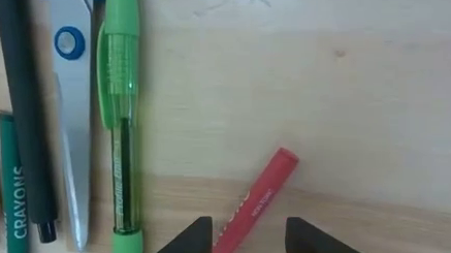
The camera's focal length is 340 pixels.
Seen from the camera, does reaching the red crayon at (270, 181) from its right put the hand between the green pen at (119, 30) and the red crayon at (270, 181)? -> No.
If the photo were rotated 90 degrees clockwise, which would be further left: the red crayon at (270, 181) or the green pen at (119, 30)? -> The red crayon.
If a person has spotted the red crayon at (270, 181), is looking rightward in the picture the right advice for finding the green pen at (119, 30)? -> No.
